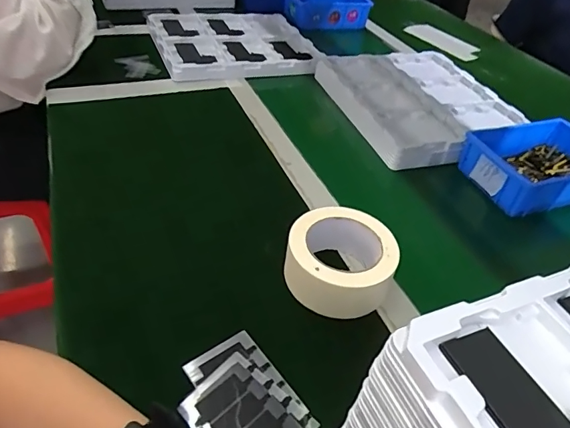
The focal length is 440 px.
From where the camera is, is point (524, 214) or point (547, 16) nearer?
point (524, 214)

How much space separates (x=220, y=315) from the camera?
1.471 feet

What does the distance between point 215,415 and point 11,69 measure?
70.0 cm

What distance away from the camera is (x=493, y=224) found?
62.4 centimetres

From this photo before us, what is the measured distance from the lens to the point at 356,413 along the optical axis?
1.045 ft

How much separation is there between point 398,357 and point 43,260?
1517 millimetres

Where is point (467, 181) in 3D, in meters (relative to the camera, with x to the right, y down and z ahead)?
(0.268, -0.047, 0.651)

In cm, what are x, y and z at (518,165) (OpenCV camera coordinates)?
(35.8, -7.4, 68.2)

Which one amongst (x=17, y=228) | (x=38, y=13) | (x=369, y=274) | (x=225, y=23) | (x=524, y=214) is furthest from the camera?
(x=17, y=228)

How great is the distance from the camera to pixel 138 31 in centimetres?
100.9

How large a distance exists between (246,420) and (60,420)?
0.135m

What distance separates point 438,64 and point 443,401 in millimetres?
812

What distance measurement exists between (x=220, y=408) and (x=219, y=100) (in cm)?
56.4

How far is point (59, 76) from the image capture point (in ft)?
2.475

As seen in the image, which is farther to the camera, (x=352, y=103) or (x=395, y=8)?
(x=395, y=8)

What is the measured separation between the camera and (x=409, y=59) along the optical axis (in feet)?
2.935

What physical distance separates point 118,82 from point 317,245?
1.655ft

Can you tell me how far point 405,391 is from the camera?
0.255 metres

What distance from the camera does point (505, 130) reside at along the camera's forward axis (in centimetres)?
66.4

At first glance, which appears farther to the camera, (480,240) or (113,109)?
(113,109)

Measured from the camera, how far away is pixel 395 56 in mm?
898

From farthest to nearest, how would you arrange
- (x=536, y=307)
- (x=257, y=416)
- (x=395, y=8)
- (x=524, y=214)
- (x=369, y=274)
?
(x=395, y=8), (x=524, y=214), (x=369, y=274), (x=257, y=416), (x=536, y=307)

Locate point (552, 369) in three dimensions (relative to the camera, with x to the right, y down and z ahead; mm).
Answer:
(154, 89, 258)
